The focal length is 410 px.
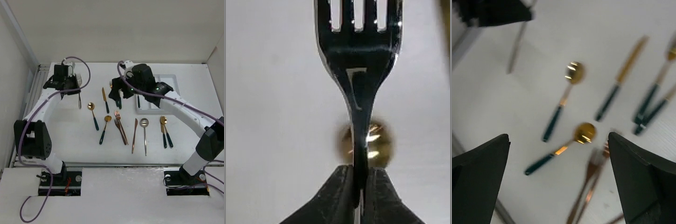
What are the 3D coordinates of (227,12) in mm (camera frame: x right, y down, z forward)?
(-75, -68, 292)

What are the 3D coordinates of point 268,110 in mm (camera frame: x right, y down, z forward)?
(-49, -1, 300)

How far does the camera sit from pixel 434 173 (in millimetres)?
326

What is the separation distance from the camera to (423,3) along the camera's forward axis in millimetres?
317

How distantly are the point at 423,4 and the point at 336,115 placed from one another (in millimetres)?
109

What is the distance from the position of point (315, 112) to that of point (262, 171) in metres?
0.057

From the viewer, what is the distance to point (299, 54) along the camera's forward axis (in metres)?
0.302

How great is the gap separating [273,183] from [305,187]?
2.4 centimetres

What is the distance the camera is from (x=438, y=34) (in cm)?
32.1

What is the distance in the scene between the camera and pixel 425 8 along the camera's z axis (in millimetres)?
318

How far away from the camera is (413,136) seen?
321mm

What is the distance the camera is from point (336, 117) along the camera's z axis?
0.309m

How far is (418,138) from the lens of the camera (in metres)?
0.322

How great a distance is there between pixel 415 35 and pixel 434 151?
9.3cm

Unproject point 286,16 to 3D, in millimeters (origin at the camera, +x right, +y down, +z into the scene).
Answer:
(-36, -67, 299)

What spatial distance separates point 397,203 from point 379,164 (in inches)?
8.36

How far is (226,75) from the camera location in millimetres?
294

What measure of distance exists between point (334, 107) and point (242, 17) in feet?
0.292
